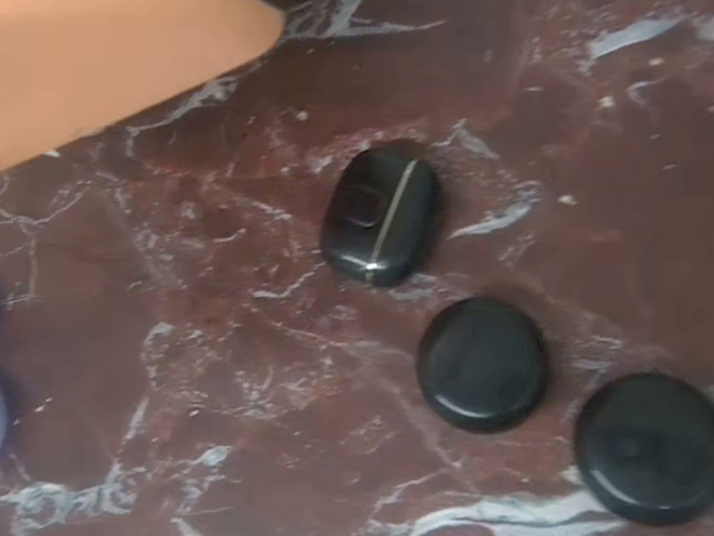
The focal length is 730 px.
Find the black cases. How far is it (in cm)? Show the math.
Location: (480, 362)
Edge pixels: (420, 392), (545, 338)
Size in the image = √((545 - 420)² + (392 - 338)²) = 136 px
Physical size ≈ 4.9 cm
Depth = focal length · physical size / size in the image = 730 · 4.9 / 136 = 26.3 cm
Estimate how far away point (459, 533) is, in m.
0.285
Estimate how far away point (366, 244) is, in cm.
29.8
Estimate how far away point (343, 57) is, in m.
0.344
